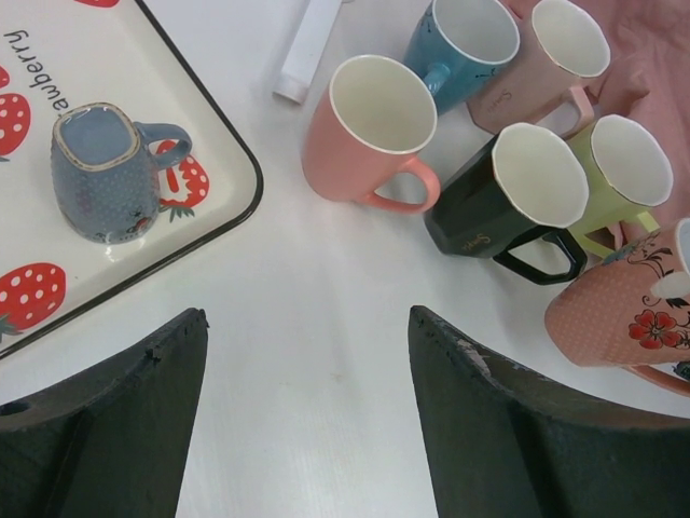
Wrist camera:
**If a spotlight sweeping sideways lit the grey-blue mug at pixel 106,166 first and then the blue mug at pixel 465,40, which way was it moving, right or left?**
right

**If the robot collected items in top-down order as shown in the photo, which of the blue mug at pixel 465,40 or the glossy ceramic pink mug at pixel 373,121 would be collected later?**
the glossy ceramic pink mug

**Starting at the blue mug at pixel 465,40 and applying the offset to the grey-blue mug at pixel 106,166 twice, on which side of the grey-blue mug at pixel 106,166 do you land, left or right?**
left

**If the camera may only move in a straight line, which of the blue mug at pixel 465,40 or the grey-blue mug at pixel 106,166 is the longer trip to bump?**
the blue mug

